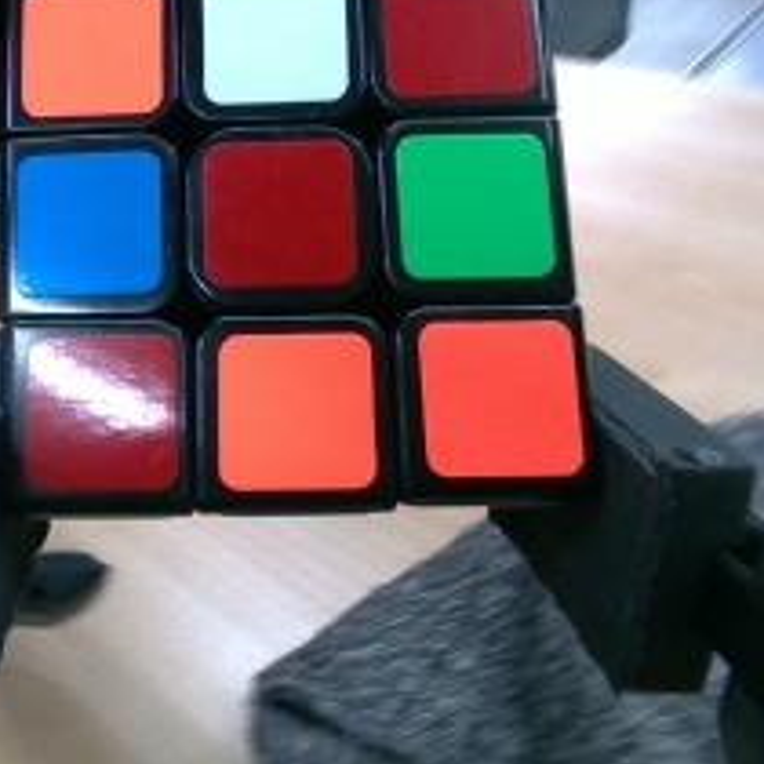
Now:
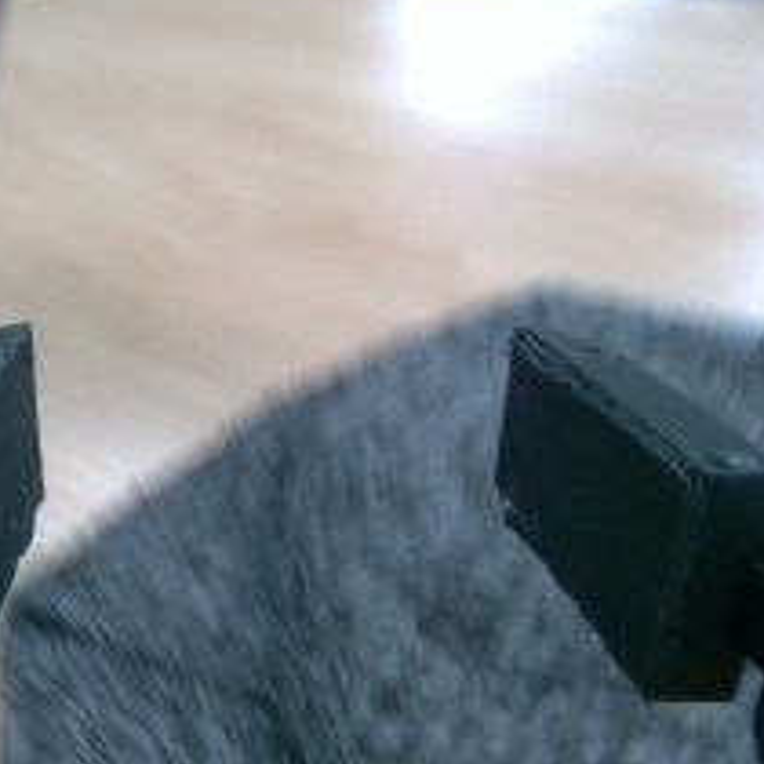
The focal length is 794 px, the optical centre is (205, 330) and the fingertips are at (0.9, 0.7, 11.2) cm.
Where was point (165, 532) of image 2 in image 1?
[410, 635]
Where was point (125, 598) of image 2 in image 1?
[374, 696]
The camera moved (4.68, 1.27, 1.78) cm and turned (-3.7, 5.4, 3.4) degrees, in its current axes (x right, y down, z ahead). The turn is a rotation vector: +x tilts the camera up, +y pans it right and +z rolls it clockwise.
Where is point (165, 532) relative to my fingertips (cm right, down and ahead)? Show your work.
Match in image 1: (410, 635)
Lens distortion: small
Corrected for the turn = (410, 635) rotated by (3.7, -5.4, -3.4) degrees = (344, 562)
Shift in x = 344 − 165 = 179 px
Pixels from centre = 344 − 205 = 139 px
Depth = (focal length × move right − pixels from centre × move ahead) / shift = (794 × 4.68 − 139 × 1.78) / 179 = (3715.92 − 247.42) / 179 = 3468.5 / 179 = 19.4 cm
Right of the camera = (x − centre x) × depth / focal length = (165 − 205) × 19.4 / 794 = -1.0 cm
Down from the camera = (y − centre y) × depth / focal length = (532 − 330) × 19.4 / 794 = 4.9 cm
From the fingertips = (right, down, depth) − fingertips = (-1.0, 4.9, 19.4) − (0.9, 0.7, 11.2) = (-1.9, 4.2, 8.2) cm
Is that point where the fingertips would close? no
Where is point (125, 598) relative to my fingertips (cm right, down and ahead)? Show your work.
Match in image 1: (374, 696)
Lens distortion: small
Corrected for the turn = (374, 696) rotated by (3.7, -5.4, -3.4) degrees = (313, 622)
Shift in x = 313 − 125 = 188 px
Pixels from centre = 313 − 205 = 108 px
Depth = (focal length × move right − pixels from centre × move ahead) / shift = (794 × 4.68 − 108 × 1.78) / 188 = (3715.92 − 192.24) / 188 = 3523.68 / 188 = 18.7 cm
Right of the camera = (x − centre x) × depth / focal length = (125 − 205) × 18.7 / 794 = -1.9 cm
Down from the camera = (y − centre y) × depth / focal length = (598 − 330) × 18.7 / 794 = 6.3 cm
From the fingertips = (right, down, depth) − fingertips = (-1.9, 6.3, 18.7) − (0.9, 0.7, 11.2) = (-2.8, 5.6, 7.5) cm
Is that point where the fingertips would close? no
